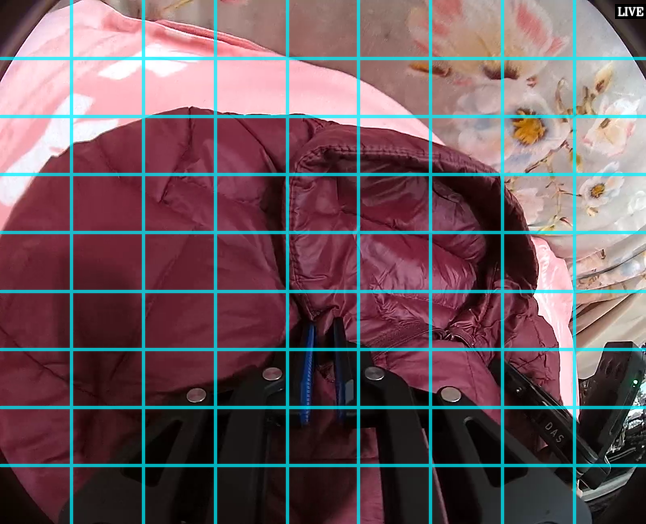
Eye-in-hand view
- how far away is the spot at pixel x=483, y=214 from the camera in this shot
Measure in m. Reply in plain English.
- The picture puts the spot at pixel x=483, y=214 at a depth of 0.180 m.
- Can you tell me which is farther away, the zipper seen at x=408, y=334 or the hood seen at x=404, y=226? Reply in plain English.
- In terms of distance to the camera, between the zipper seen at x=408, y=334 and the hood seen at x=404, y=226 the larger belongs to the hood.
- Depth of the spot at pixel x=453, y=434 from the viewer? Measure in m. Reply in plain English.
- Along the camera's viewing axis, the spot at pixel x=453, y=434 is 0.049 m out.
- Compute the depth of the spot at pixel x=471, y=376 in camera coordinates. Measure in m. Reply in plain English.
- The spot at pixel x=471, y=376 appears at a camera distance of 0.139 m.
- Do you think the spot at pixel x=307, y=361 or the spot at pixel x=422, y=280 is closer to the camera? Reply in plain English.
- Looking at the spot at pixel x=307, y=361 and the spot at pixel x=422, y=280, what sits nearer the lens is the spot at pixel x=307, y=361.
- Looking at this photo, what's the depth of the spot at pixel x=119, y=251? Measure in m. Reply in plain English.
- From the viewpoint of this photo, the spot at pixel x=119, y=251 is 0.078 m away.
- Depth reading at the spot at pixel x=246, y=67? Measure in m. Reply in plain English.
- Looking through the camera, the spot at pixel x=246, y=67 is about 0.194 m away.
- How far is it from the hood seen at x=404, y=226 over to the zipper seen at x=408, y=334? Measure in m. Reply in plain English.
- The real-world distance between the hood seen at x=404, y=226 and the zipper seen at x=408, y=334 is approximately 0.076 m.
